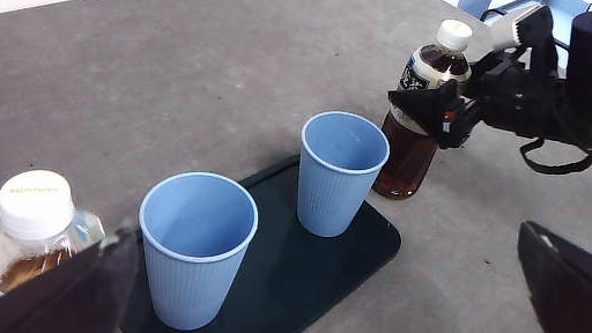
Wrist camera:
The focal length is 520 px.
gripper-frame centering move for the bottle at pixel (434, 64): 9.9 centimeters right, 5.9 centimeters down
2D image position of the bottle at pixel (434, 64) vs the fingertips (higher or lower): higher
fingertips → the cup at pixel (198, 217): 32.7 centimeters
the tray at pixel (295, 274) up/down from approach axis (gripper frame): 24.2 centimeters down
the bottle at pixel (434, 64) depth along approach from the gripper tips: 38.0 centimeters
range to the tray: 49.2 centimeters
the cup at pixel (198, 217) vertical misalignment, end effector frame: 15.8 centimeters down
